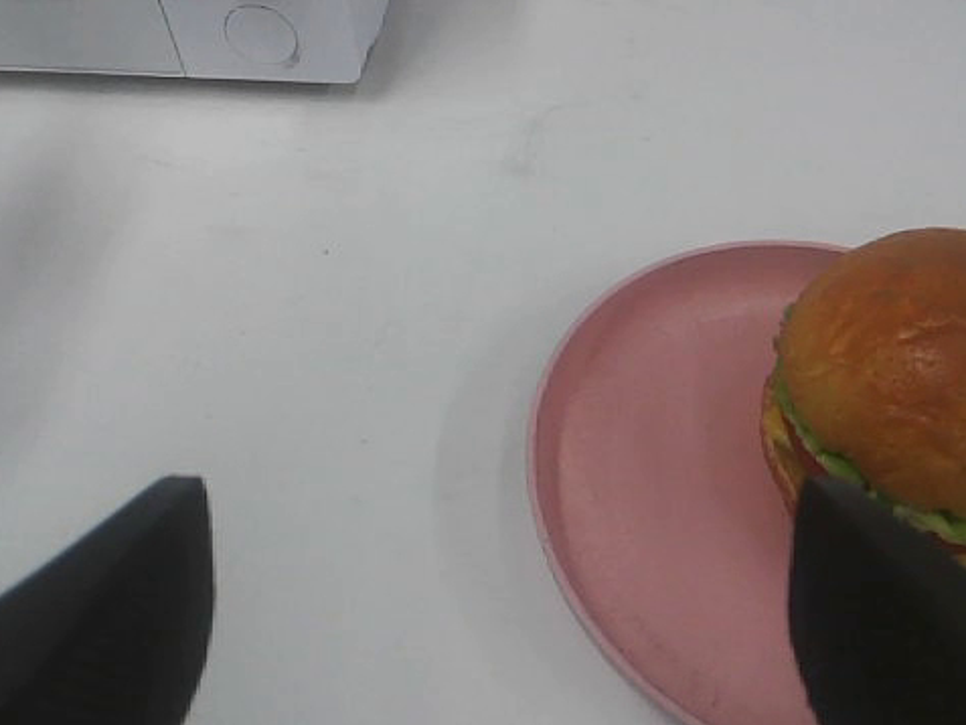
fingertip approach offset of the round pink plate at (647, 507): 22 cm
gap fingertips the glossy golden-bun burger: 22 cm
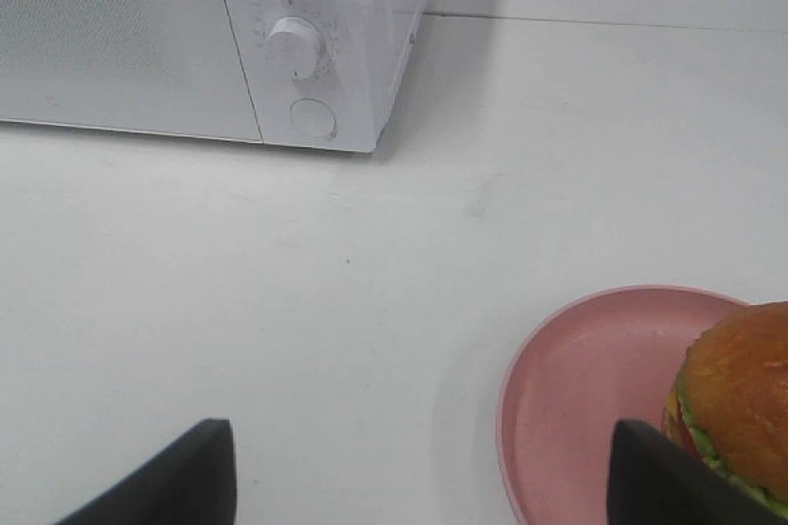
fingertip approach offset of the pink plate at (583, 385): 25 cm
gap fingertips the burger at (775, 399): 24 cm
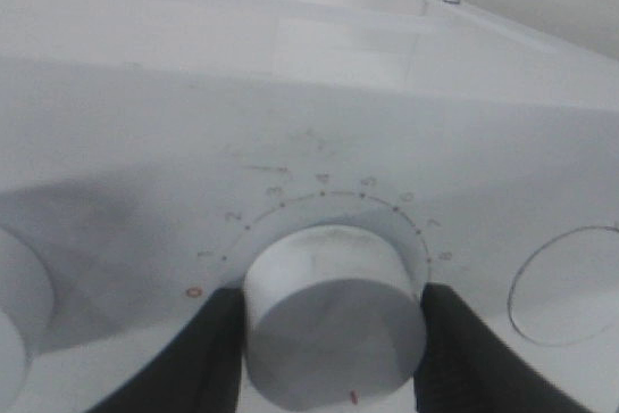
gap fingertips the round button: 6 cm
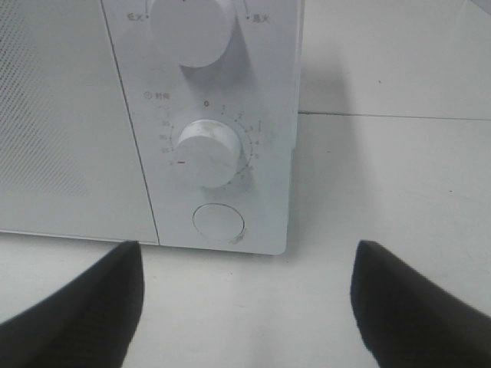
gap fingertips the round button: 14 cm
